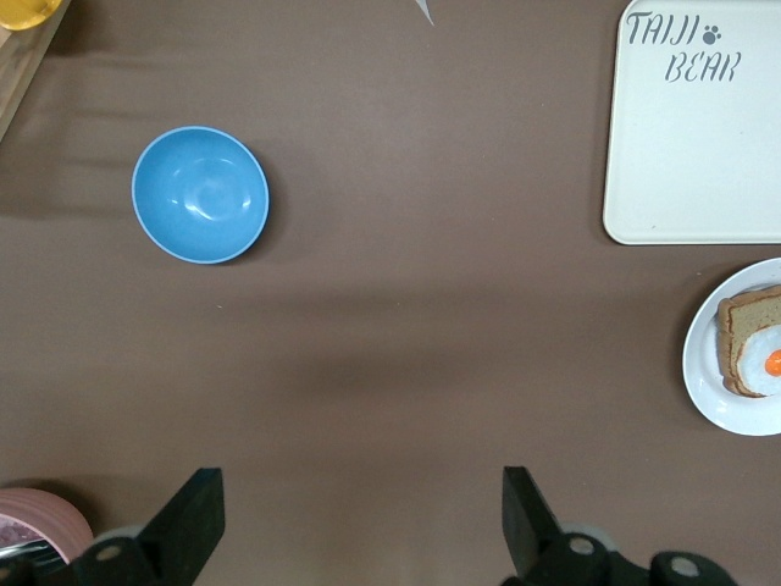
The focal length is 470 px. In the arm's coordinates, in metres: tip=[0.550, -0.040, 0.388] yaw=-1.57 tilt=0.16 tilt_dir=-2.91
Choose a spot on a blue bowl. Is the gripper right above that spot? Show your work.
Blue bowl: at (199, 183)
Where the gripper would land: (372, 272)
Offset right in the image ≈ -0.182 m
Offset up in the image ≈ 0.102 m
Image right, in the arm's axes = (cos(yaw), sin(yaw)) = (cos(-1.57), sin(-1.57)) = (0.001, -1.000)
Image up, in the arm's axes = (-sin(yaw), cos(yaw)) = (1.000, 0.001)
Move = offset right × image right + offset up × image up = -0.182 × (0.001, -1.000) + 0.102 × (1.000, 0.001) = (0.102, 0.182) m
Goal = tip + move = (0.550, -0.040) + (0.102, 0.182) = (0.652, 0.142) m
Length of the move = √(0.102² + 0.182²) = 0.209 m
Lined up (within 0.02 m)? 0.209 ≥ 0.02, so no
